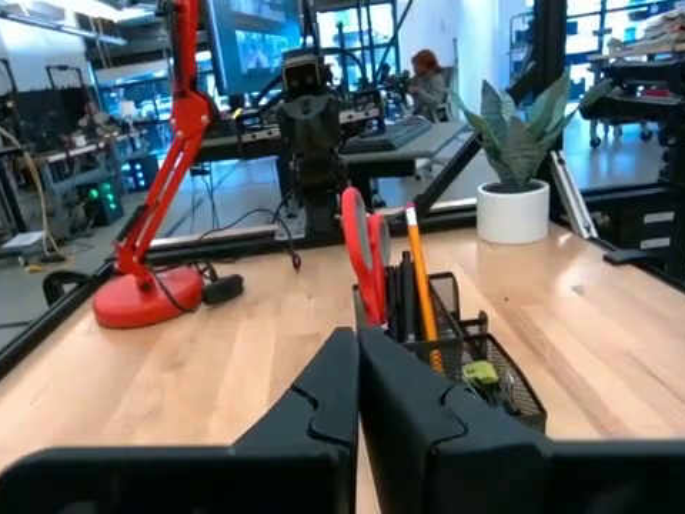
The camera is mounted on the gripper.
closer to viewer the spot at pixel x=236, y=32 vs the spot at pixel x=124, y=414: the spot at pixel x=124, y=414
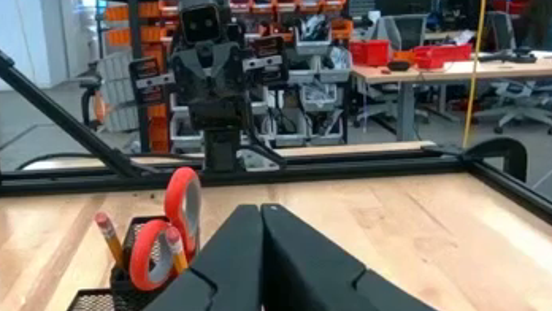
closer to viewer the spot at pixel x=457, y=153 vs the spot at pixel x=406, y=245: the spot at pixel x=406, y=245
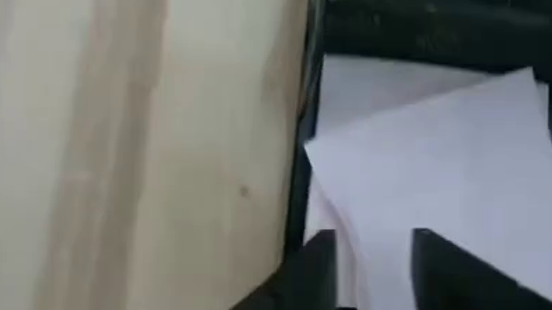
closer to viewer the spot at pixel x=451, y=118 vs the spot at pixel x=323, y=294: the spot at pixel x=323, y=294
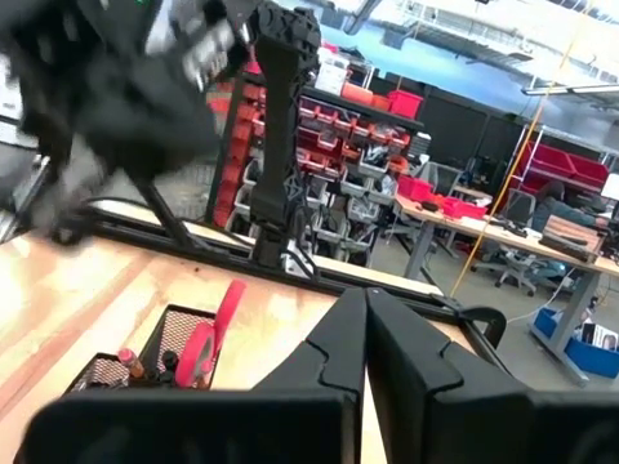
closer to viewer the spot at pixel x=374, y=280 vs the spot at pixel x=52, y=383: the spot at pixel x=52, y=383
